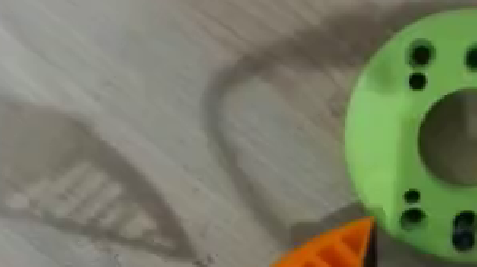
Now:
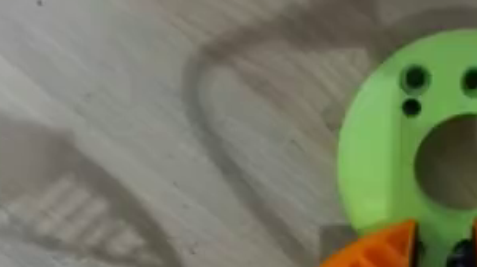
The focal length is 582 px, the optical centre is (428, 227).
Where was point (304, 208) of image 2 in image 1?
[310, 193]
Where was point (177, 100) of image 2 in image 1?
[191, 89]
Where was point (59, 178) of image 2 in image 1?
[76, 163]
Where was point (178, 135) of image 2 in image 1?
[192, 122]
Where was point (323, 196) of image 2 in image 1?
[328, 180]
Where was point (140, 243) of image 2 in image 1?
[152, 226]
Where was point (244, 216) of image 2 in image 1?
[252, 200]
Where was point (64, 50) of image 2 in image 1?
[85, 40]
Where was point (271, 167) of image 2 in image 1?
[279, 153]
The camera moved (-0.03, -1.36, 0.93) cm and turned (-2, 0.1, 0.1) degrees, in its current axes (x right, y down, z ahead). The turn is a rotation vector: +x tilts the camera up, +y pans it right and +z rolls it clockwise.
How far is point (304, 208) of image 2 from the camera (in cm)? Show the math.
Match in image 1: (310, 193)
Lens distortion: small
With the camera's turn undone = (310, 193) rotated by (2, -0.1, -0.1) degrees = (309, 173)
Disparity in y = 173 - 208 = -35 px
Pixels from centre = 173 - 227 = -54 px
Depth = (focal length * move down - pixels from centre * move ahead) / disparity = (582 * (-1.36) - (-54) * 0.93) / (-35) = (-791.52 - (-50.22)) / (-35) = -741.3 / (-35) = 21.2 cm
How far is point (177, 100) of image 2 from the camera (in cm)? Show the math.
Match in image 1: (191, 89)
Lens distortion: small
With the camera's turn undone = (191, 89) rotated by (2, -0.1, -0.1) degrees = (187, 68)
Disparity in y = 68 - 100 = -32 px
Pixels from centre = 68 - 227 = -159 px
Depth = (focal length * move down - pixels from centre * move ahead) / disparity = (582 * (-1.36) - (-159) * 0.93) / (-32) = (-791.52 - (-147.87)) / (-32) = -643.65 / (-32) = 20.1 cm
